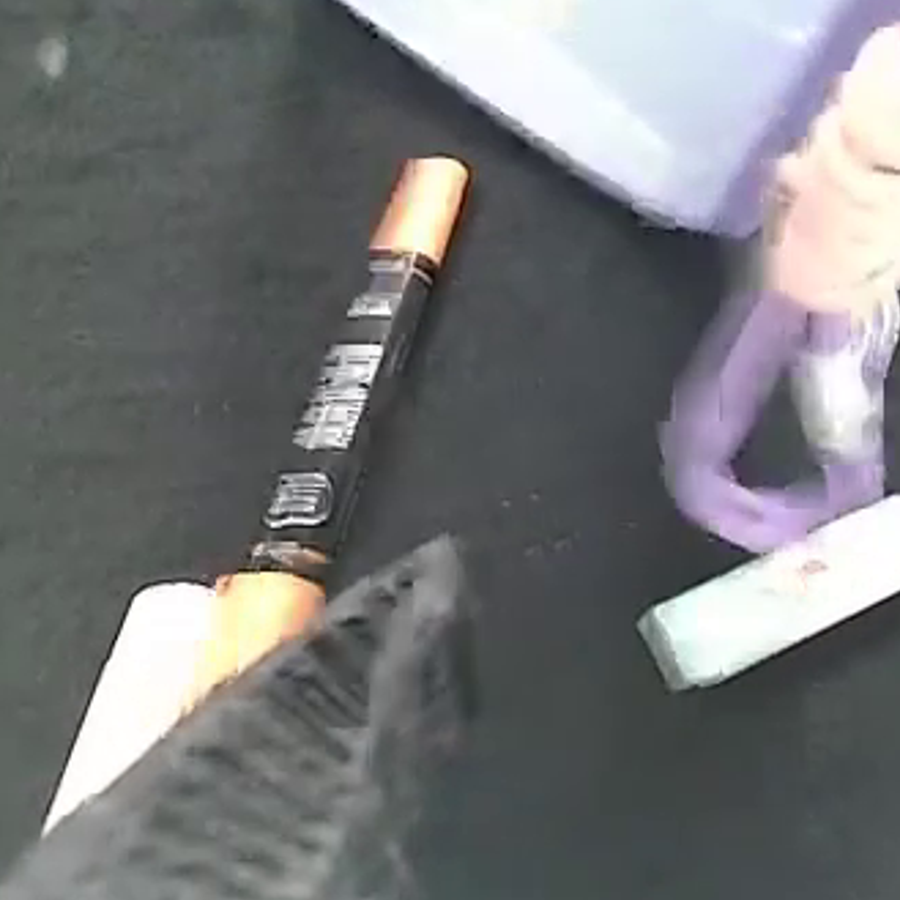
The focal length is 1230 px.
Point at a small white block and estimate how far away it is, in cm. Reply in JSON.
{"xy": [808, 589], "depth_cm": 23.7}
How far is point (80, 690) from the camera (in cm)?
22.5
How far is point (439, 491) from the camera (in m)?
0.247
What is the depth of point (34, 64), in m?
0.265
